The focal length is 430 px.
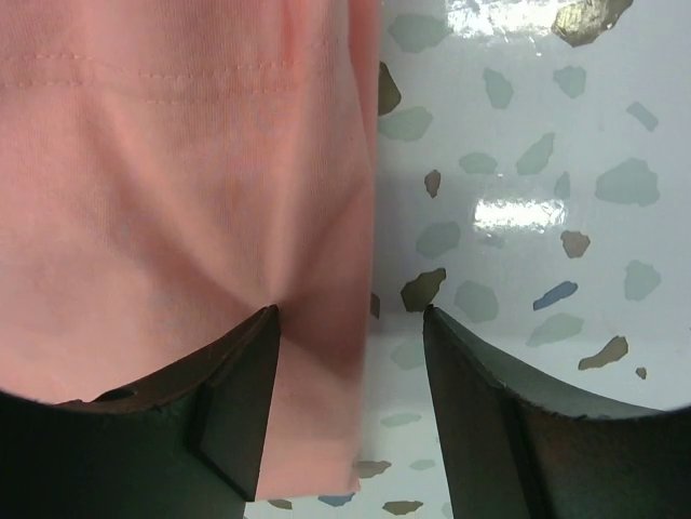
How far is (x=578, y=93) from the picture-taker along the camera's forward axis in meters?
0.120

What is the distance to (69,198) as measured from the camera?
0.147 meters

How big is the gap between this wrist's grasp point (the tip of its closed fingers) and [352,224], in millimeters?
33

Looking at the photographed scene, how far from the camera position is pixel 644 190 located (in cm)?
13.0

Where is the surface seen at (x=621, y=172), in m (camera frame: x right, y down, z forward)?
(0.082, -0.029, 0.129)

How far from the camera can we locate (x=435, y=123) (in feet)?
0.416

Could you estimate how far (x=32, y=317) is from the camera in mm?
164

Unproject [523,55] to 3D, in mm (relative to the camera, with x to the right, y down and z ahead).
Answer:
(47, -58, 117)

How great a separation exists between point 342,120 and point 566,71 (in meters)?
0.065

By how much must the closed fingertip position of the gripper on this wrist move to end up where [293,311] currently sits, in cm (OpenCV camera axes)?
(-2.0, -0.2, 0.2)

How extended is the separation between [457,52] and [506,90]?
0.018 m

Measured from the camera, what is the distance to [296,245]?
0.142 meters

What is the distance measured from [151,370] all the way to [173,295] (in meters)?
0.033

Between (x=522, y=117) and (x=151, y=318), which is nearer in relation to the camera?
(x=522, y=117)

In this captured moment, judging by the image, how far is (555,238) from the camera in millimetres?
140

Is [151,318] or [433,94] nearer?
[433,94]

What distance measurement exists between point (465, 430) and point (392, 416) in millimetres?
89

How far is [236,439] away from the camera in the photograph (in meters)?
0.096

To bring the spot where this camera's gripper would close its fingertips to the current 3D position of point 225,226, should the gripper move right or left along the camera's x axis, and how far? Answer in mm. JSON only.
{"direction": "left", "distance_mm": 43}

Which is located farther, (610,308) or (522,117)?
(610,308)

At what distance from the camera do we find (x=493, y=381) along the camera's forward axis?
0.082m

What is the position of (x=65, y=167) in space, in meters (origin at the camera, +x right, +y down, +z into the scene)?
(-0.099, -0.034, 0.144)

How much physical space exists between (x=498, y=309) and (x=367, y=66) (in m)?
0.093

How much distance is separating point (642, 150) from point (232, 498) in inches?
5.74

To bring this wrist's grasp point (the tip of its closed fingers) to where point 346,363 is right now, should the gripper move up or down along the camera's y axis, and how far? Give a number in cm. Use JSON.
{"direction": "down", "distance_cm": 1.9}
